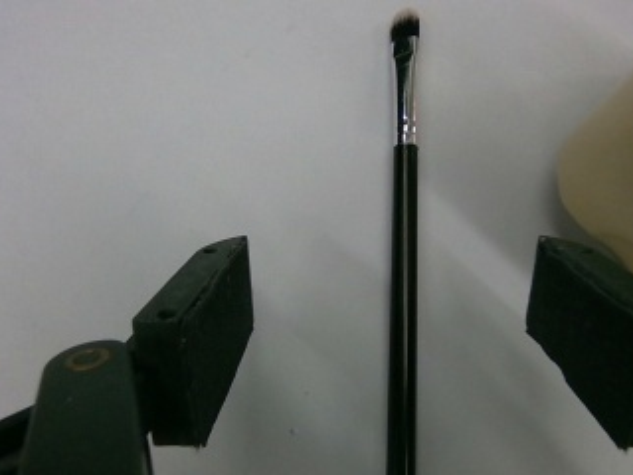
measured depth of the point at (438, 105) = 140mm
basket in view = no
the point at (515, 60) z distance from camera = 145mm
the brush distance from lens = 125mm
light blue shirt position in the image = not in this picture
